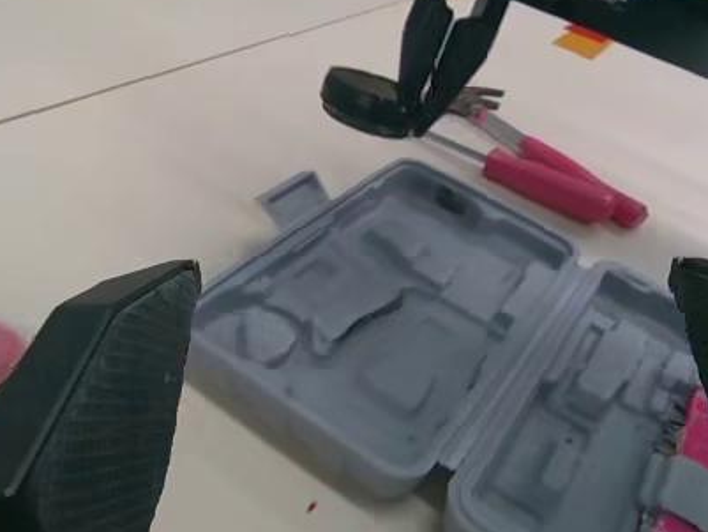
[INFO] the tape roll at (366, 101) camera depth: 31 cm.
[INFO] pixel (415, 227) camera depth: 38 cm.
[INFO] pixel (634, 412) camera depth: 30 cm.
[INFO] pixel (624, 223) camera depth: 44 cm.
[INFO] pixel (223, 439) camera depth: 26 cm.
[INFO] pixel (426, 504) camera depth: 26 cm.
